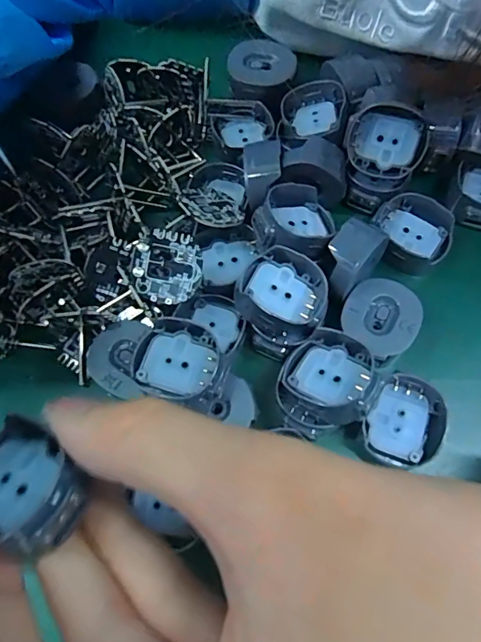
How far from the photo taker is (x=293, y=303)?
0.153 meters

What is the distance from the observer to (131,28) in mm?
234

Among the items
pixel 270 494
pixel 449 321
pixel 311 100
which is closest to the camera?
pixel 270 494

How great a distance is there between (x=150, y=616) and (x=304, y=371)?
7.8cm

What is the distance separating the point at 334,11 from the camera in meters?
0.181

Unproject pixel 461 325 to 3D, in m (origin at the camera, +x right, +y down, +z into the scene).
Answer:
(0.078, 0.002, 0.165)

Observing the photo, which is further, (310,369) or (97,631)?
(310,369)

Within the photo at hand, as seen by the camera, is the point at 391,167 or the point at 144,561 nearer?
the point at 144,561

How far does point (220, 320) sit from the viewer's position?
16.3 centimetres

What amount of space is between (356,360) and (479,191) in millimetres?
94

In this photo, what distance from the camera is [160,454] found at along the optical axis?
80mm

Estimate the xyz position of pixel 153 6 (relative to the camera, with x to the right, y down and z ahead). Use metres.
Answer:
(-0.042, -0.152, 0.225)

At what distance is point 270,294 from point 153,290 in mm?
38

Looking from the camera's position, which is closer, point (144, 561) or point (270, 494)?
point (270, 494)

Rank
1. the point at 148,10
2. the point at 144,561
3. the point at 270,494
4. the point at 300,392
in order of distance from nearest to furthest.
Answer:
the point at 270,494 → the point at 144,561 → the point at 300,392 → the point at 148,10

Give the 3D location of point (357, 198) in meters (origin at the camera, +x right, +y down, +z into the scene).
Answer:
(0.045, -0.047, 0.180)

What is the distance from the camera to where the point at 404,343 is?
0.492ft

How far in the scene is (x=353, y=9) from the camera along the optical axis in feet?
0.584

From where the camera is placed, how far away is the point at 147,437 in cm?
8.3

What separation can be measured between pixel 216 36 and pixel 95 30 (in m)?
0.061

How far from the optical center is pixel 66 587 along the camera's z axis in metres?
0.092

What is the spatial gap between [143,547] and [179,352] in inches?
2.35

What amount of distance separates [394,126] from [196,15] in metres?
0.125
